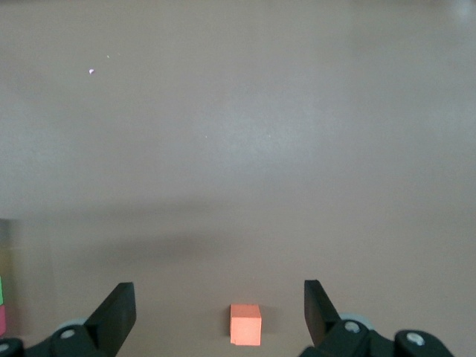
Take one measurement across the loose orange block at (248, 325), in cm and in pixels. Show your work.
Actual size ≈ 6.6 cm
Endpoints: (229, 325), (261, 325)
Apparent size = 261 - 229 = 32 px
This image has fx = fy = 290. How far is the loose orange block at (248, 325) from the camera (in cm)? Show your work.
Distance from the camera = focal length × actual size / apparent size = 290 × 6.6 / 32 = 59.8 cm
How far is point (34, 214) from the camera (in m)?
0.600
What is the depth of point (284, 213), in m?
0.637
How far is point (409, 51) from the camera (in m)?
0.633
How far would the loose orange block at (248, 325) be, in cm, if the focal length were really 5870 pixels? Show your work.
Distance from the camera = focal length × actual size / apparent size = 5870 × 6.6 / 32 = 1210.7 cm
